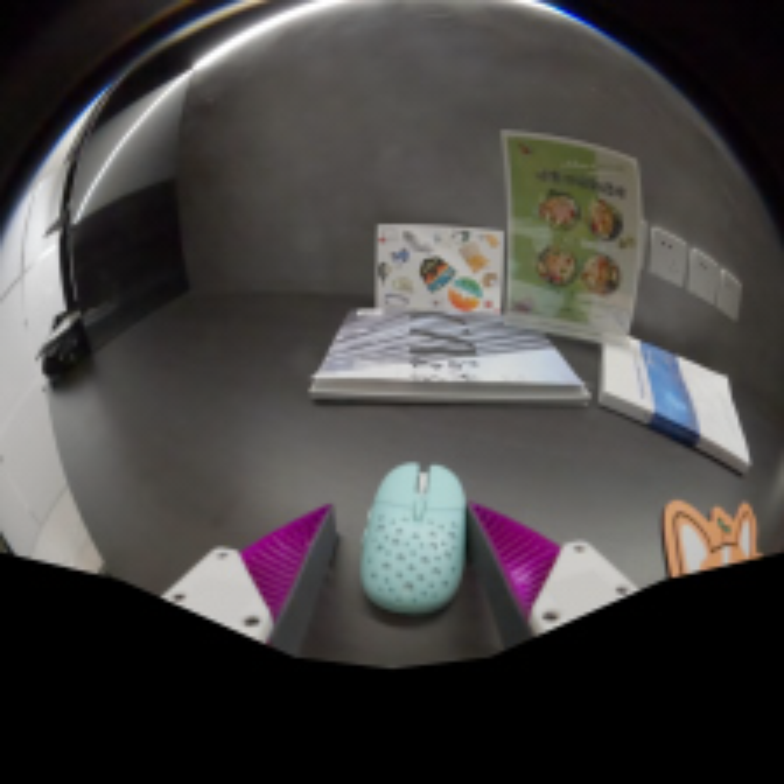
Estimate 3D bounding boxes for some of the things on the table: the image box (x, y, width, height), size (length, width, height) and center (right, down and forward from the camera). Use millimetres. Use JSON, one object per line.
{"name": "mint green computer mouse", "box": [360, 462, 106, 150], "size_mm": [85, 52, 51], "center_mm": [13, 87, 159]}

